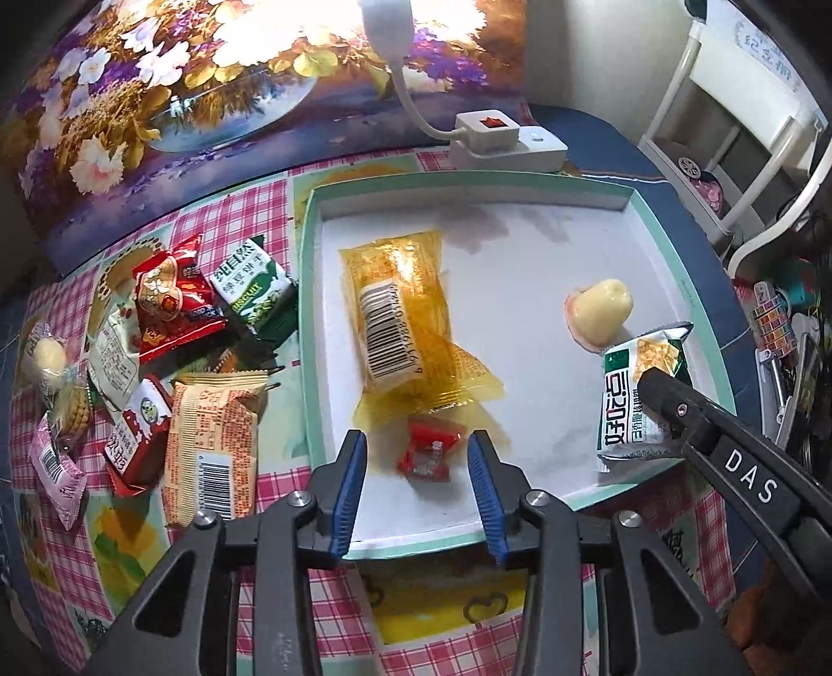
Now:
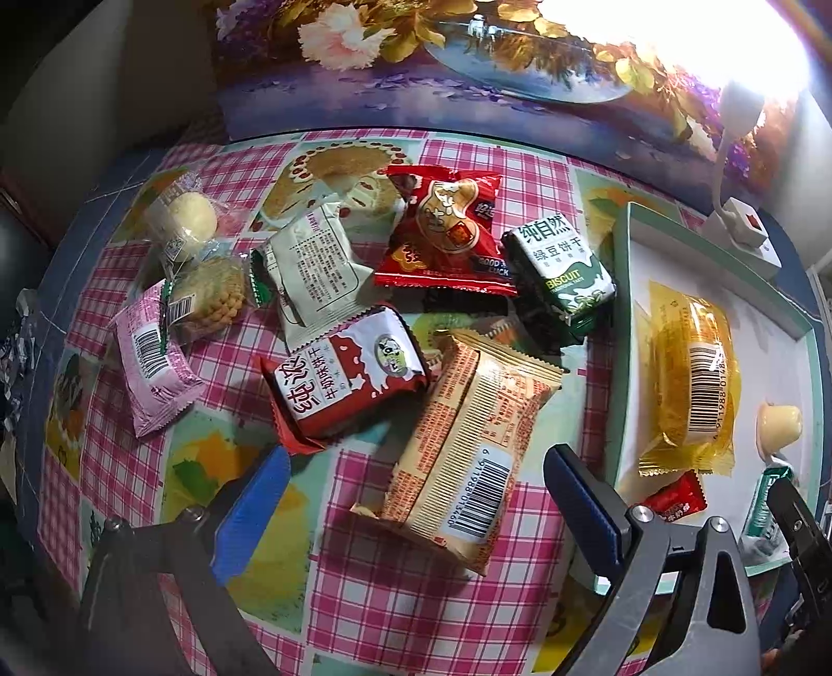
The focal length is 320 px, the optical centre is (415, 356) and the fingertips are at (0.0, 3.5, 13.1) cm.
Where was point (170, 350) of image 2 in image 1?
[61, 460]
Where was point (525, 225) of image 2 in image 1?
[219, 266]
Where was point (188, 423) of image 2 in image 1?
[90, 507]
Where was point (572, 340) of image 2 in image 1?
[271, 342]
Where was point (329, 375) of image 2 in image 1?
[127, 439]
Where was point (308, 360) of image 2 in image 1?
[117, 433]
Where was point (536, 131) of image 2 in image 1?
[253, 164]
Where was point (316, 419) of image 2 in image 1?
[129, 471]
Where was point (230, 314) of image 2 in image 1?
[83, 420]
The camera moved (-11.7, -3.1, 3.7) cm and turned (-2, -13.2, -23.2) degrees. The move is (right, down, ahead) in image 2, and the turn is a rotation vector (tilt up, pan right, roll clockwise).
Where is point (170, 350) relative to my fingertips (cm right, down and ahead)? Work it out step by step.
Same point in image 1: (61, 460)
Lens distortion: too large to triangulate
Estimated depth ≈ 15.4 cm
Right of the camera ≈ -15.0 cm
Down from the camera ≈ -0.4 cm
From the fingertips = (right, down, depth) − fingertips = (-15.0, -0.4, 15.4) − (0.0, 3.5, 13.1) = (-15.0, -3.9, 2.3) cm
Between the fingers? no
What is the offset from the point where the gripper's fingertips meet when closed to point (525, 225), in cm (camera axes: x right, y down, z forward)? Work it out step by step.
Same point in image 1: (219, 266)
Lens distortion: too large to triangulate
Estimated depth ≈ 16.3 cm
Right of the camera ≈ 6.3 cm
Down from the camera ≈ -7.5 cm
From the fingertips = (right, down, depth) − fingertips = (6.3, -7.5, 16.3) − (0.0, 3.5, 13.1) = (6.3, -11.0, 3.2) cm
Between the fingers? no
